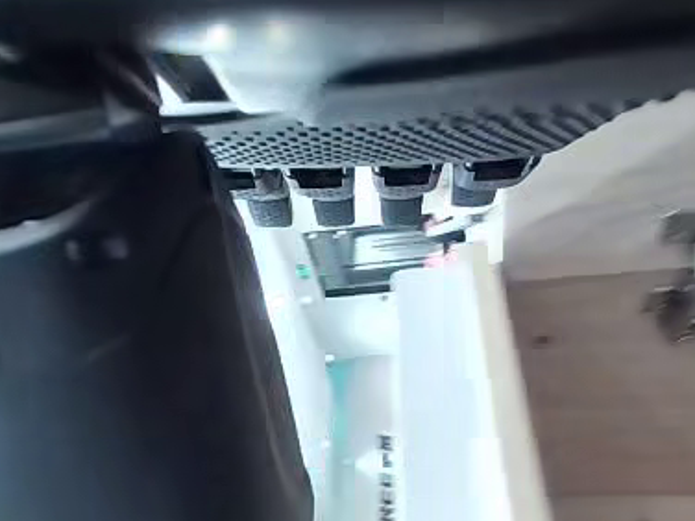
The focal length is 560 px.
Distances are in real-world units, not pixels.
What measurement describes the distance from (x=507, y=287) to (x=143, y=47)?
0.25 m

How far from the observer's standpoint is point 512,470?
213 mm

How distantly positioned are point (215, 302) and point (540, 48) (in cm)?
4.1

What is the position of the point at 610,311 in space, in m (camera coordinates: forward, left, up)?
(0.290, -0.136, -0.027)

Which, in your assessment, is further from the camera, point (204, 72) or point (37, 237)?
point (204, 72)

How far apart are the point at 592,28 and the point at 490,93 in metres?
0.01

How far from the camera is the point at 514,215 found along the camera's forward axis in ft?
0.81

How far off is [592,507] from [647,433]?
9.3 centimetres

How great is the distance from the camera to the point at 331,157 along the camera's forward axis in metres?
0.09

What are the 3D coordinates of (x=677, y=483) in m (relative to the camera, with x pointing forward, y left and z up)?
(0.422, -0.253, -0.171)

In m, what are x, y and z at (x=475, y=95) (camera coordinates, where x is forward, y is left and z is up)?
(0.057, -0.013, 0.016)

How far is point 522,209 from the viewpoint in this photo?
245mm

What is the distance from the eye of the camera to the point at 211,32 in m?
0.05

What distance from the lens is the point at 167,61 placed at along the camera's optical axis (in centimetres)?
6.1

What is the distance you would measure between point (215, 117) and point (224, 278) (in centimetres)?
2.5

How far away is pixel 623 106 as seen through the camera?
2.40 inches

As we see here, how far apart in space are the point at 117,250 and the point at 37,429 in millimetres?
19

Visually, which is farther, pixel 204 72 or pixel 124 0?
pixel 204 72

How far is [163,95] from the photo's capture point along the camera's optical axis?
0.07 metres

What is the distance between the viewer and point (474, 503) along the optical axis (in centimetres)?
24.2
